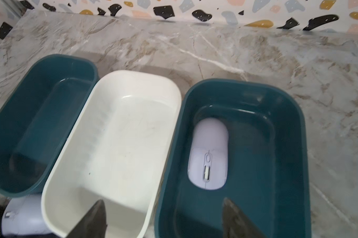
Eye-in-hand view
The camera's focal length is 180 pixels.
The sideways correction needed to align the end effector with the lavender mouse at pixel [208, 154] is 6.3 centimeters right.
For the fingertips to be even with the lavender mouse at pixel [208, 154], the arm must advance 14.2 centimeters.
